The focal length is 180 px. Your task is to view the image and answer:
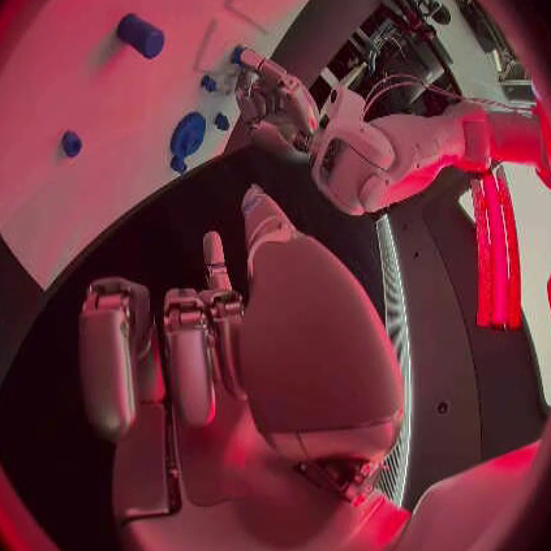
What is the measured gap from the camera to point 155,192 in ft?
0.783

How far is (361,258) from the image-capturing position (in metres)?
1.596

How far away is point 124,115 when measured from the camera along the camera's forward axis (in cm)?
9.7

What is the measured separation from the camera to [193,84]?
0.147 m

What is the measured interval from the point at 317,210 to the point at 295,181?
9.72 inches

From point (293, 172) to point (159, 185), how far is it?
4.048 feet

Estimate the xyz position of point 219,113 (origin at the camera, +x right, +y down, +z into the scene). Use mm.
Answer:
(-90, -219, 240)

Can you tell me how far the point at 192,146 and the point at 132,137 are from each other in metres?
0.099

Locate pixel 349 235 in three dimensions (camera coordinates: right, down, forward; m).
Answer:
(0.704, -0.302, 1.580)

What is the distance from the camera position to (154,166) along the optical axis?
19.3 centimetres

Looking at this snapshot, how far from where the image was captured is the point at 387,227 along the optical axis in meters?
2.134

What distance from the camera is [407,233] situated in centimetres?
181.5

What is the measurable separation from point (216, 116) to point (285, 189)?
0.956 m

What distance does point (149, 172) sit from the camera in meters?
0.191

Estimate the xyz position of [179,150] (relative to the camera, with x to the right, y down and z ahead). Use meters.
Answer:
(-0.135, -0.144, 0.203)

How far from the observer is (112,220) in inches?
6.92
